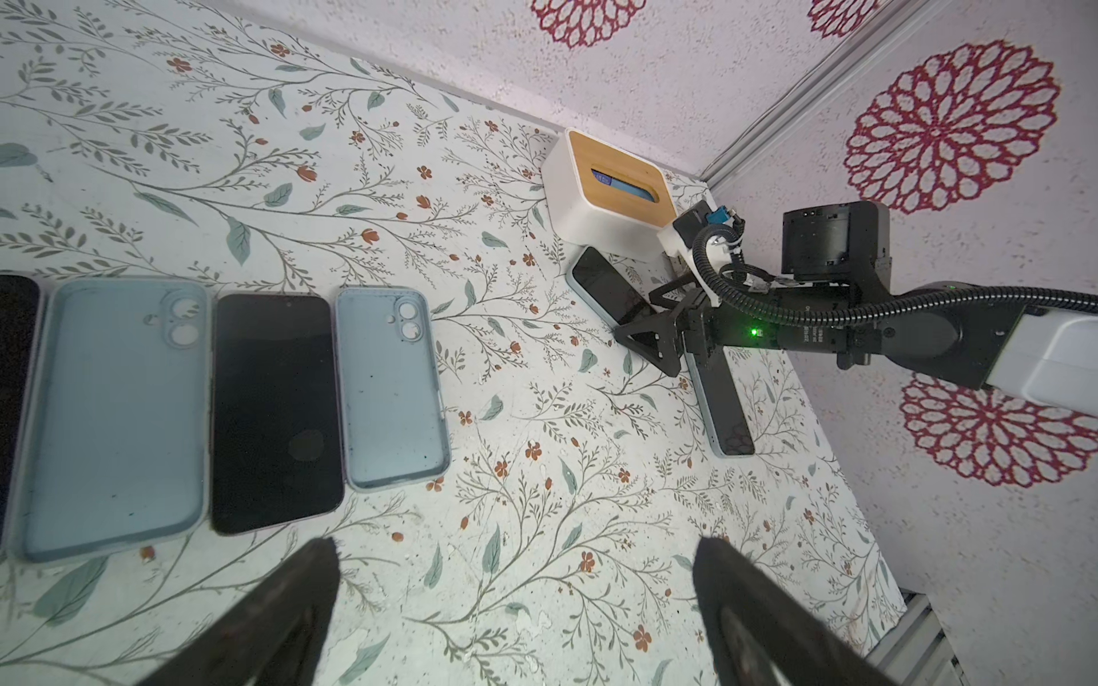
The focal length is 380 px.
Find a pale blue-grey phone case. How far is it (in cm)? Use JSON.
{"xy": [390, 401], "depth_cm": 29.4}
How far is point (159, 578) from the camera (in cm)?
20.1
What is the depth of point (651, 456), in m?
0.40
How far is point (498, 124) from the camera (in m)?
0.50
